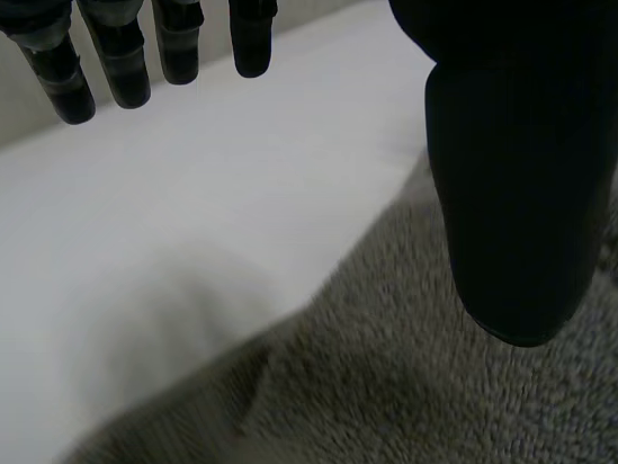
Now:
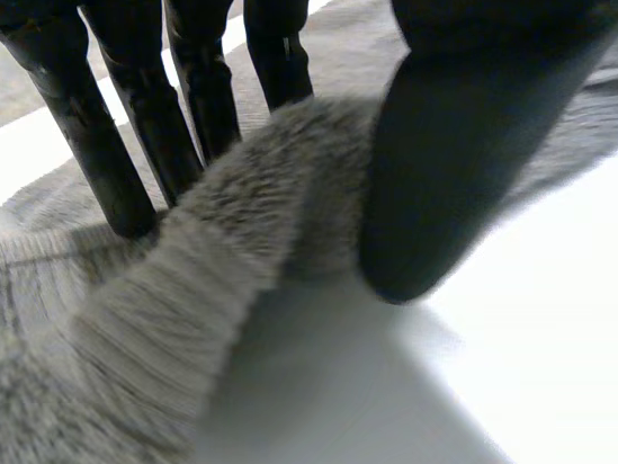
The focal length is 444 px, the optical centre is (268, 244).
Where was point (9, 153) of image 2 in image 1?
out of view
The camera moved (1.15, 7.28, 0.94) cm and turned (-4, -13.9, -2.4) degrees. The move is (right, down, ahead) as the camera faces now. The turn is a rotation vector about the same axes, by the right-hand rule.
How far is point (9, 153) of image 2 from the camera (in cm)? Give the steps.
Same point in image 1: out of view, so can't triangulate
Estimated depth ≈ 53.5 cm
